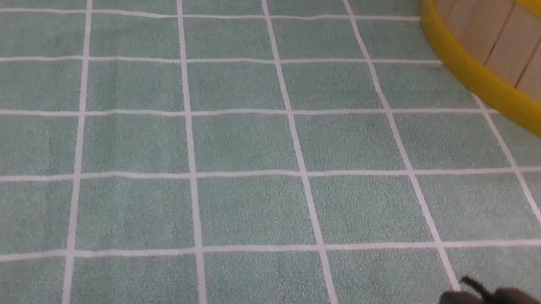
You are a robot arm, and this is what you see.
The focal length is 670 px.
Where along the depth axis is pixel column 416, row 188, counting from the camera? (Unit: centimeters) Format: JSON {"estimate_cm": 29.4}
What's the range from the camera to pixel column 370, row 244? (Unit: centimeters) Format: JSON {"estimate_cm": 26.8}
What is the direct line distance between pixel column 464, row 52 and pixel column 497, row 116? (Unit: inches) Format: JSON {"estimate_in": 1.4}
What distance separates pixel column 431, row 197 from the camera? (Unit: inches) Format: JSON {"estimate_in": 11.5}
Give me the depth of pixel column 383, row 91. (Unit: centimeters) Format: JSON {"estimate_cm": 34.0}
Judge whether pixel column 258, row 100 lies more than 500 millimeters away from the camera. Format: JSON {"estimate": false}
